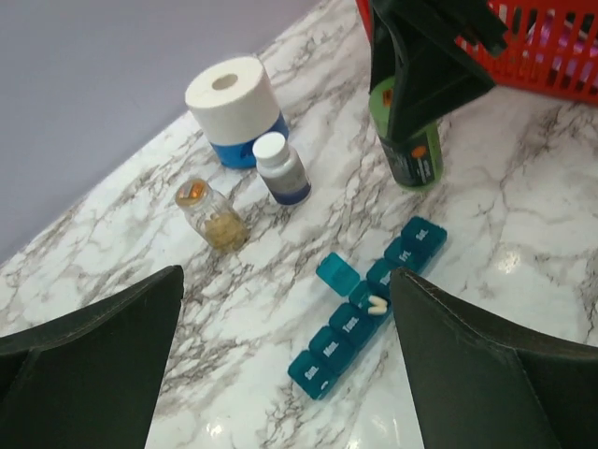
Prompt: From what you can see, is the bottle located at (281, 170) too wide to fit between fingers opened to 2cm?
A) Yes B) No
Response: A

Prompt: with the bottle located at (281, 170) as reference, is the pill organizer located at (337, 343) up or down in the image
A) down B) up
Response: A

